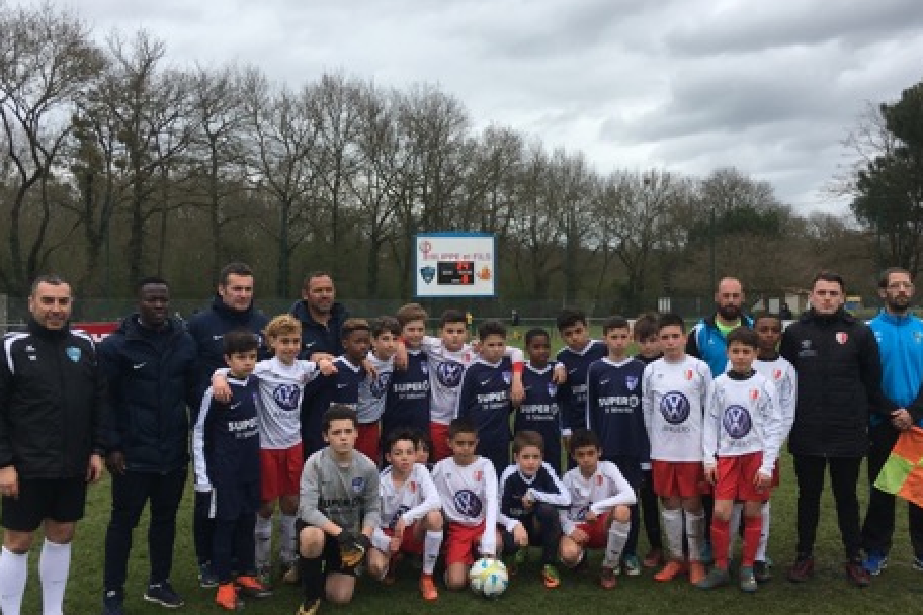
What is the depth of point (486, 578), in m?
5.094
